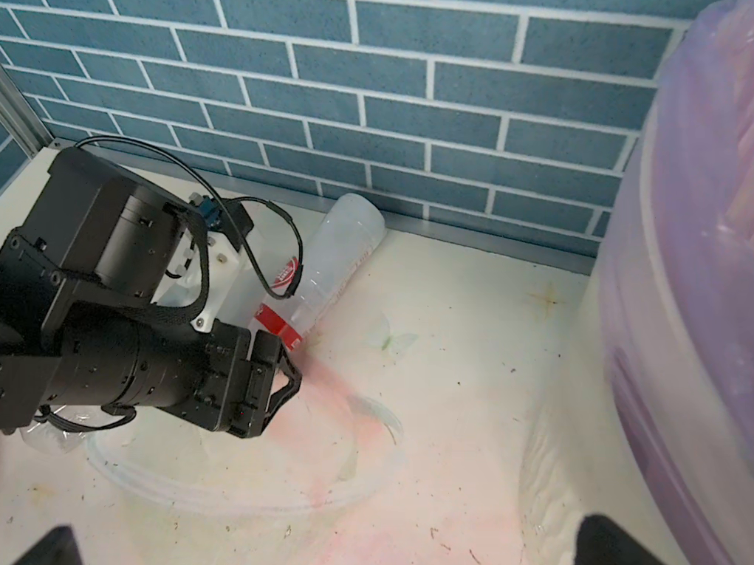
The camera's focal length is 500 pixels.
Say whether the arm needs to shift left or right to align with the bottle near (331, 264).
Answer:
Right.
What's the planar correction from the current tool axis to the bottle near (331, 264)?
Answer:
Right: 11 mm; down: 127 mm.
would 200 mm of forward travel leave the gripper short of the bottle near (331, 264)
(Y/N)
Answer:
Y.
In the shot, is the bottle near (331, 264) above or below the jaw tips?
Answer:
Above.
